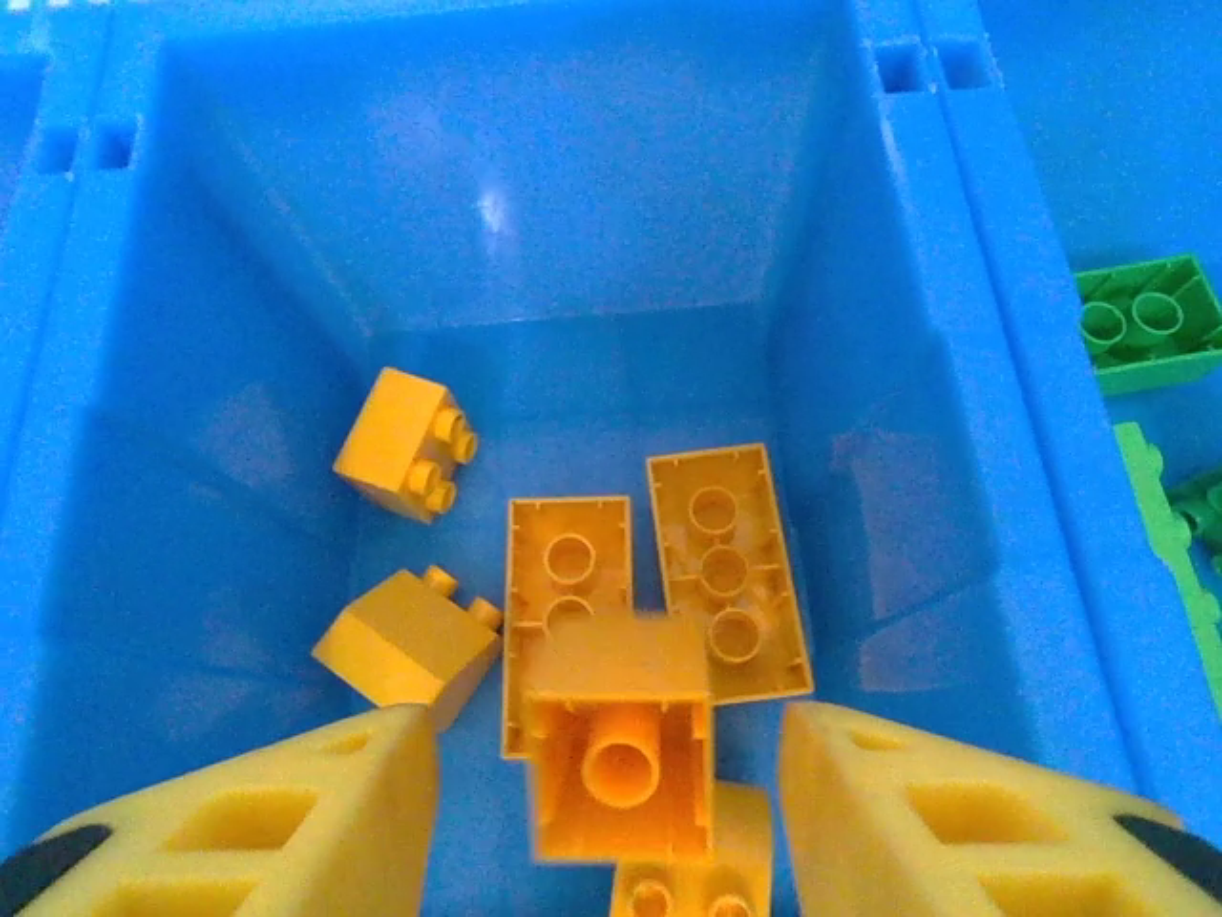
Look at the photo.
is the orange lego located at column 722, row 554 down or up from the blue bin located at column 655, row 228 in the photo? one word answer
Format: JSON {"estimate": "down"}
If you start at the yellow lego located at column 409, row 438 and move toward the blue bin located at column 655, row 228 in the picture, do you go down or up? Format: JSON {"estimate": "up"}
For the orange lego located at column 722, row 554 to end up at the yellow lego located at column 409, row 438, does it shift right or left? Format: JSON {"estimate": "left"}
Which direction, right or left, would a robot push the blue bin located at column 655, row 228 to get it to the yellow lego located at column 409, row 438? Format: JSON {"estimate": "left"}
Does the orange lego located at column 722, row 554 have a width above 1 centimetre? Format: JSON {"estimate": true}
